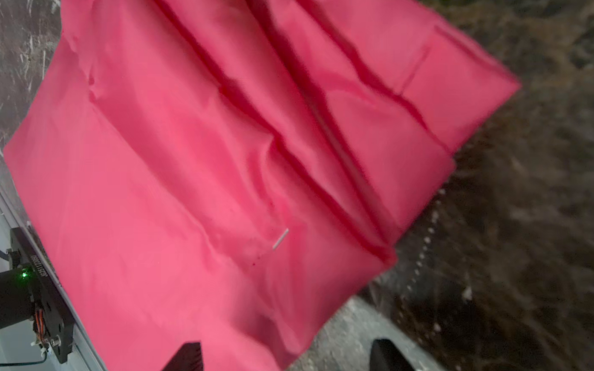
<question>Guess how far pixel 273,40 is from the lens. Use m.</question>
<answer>The camera is 0.104 m from pixel 273,40.</answer>
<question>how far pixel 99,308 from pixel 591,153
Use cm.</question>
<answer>Approximately 22.2 cm.</answer>
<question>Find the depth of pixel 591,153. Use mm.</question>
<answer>It's about 78 mm away.</answer>
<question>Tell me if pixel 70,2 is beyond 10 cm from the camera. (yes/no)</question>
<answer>yes</answer>
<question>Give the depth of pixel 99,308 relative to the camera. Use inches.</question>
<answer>I'd say 6.3 in.</answer>
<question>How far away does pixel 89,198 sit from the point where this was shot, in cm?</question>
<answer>I'd estimate 15.2 cm.</answer>
